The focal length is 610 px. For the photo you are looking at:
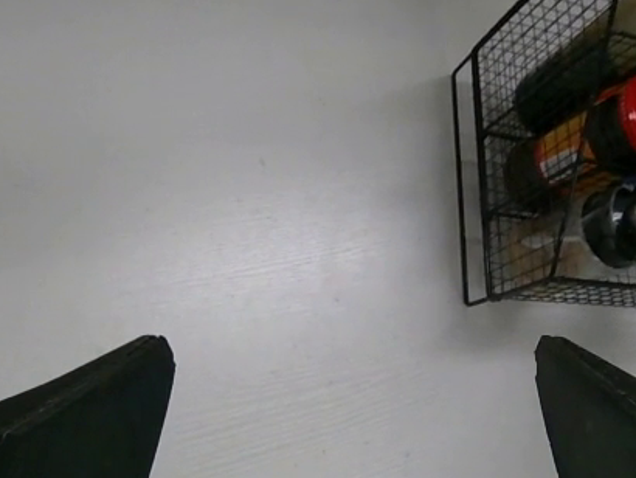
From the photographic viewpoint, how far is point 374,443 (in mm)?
450

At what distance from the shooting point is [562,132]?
45.2 centimetres

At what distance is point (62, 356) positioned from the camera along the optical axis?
1.330 ft

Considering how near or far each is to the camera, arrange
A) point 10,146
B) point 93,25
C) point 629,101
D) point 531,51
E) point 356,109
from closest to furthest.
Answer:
1. point 629,101
2. point 10,146
3. point 93,25
4. point 356,109
5. point 531,51

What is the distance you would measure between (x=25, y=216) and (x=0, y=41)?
0.420ft

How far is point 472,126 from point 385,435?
0.958 ft

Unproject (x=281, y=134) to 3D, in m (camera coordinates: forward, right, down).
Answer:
(0.499, -0.028, -0.083)

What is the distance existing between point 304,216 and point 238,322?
100 mm

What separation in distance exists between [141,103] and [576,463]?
425 mm

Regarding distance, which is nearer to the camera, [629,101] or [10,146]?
[629,101]

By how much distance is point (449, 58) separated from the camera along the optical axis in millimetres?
577

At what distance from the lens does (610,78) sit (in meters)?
0.43

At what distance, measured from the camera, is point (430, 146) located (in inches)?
21.31

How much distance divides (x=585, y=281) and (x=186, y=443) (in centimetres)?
29.7

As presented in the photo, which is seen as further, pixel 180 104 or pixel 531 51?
pixel 531 51

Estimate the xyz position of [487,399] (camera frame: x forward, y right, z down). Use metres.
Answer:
(0.490, 0.142, 0.134)

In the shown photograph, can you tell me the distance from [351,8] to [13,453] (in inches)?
20.84

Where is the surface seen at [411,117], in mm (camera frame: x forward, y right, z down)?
(544, 84, -108)

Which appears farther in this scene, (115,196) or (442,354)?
(442,354)

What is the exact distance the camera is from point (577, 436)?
0.373ft

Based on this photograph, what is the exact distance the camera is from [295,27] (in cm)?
53.1

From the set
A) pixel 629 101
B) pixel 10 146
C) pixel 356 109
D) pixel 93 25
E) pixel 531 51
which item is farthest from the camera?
pixel 531 51

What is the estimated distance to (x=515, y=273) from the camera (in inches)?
20.06
